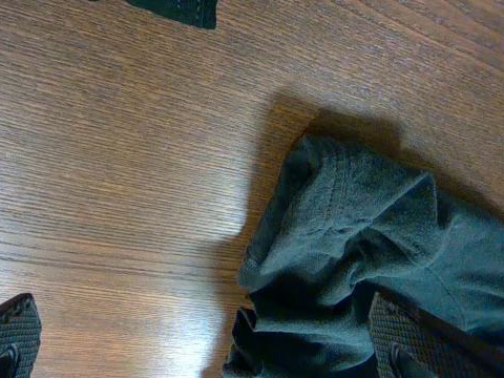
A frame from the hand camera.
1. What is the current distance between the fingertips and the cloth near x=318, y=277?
11.9cm
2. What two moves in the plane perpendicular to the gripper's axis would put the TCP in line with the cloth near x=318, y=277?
right: 6.4cm, down: 5.8cm
